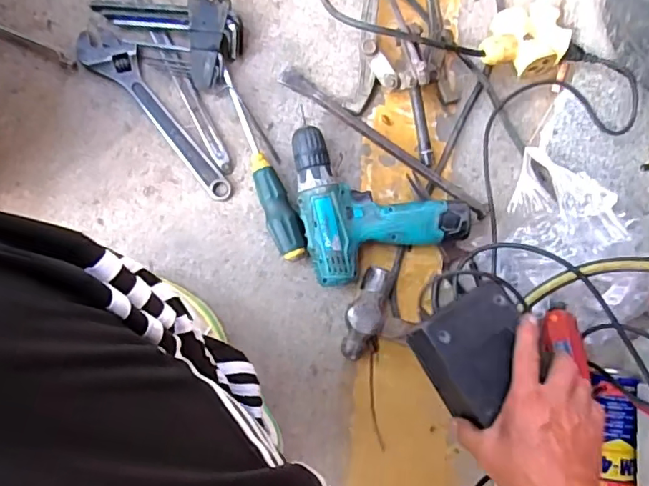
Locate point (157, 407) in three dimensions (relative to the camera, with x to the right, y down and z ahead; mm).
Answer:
(-84, 83, 282)

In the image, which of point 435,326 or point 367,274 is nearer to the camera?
point 435,326

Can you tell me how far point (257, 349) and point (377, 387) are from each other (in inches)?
5.99

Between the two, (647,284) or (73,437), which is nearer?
(73,437)

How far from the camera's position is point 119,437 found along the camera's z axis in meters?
0.268

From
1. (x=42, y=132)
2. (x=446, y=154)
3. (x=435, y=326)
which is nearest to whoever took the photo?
(x=435, y=326)

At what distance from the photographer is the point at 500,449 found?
1.509 ft

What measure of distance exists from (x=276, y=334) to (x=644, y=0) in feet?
1.852

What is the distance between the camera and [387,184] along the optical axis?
693 millimetres

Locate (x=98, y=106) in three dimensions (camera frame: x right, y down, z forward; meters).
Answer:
(-0.262, -0.159, 0.646)

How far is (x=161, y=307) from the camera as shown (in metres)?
0.297

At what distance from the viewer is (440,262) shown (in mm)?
691

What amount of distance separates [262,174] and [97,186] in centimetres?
18.9

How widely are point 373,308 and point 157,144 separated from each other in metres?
0.318

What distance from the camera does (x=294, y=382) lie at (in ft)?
2.172

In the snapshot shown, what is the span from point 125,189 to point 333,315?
0.285 metres

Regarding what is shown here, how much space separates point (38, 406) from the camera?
0.233m

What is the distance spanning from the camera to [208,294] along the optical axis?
64.6 centimetres

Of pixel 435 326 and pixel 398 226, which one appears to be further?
pixel 398 226

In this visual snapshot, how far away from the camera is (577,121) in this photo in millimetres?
711

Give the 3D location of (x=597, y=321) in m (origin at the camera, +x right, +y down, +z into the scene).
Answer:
(0.349, 0.101, 0.711)

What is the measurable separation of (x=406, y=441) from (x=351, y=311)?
0.584ft

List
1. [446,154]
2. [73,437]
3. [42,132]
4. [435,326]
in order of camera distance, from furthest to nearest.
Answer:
[446,154] > [42,132] > [435,326] > [73,437]
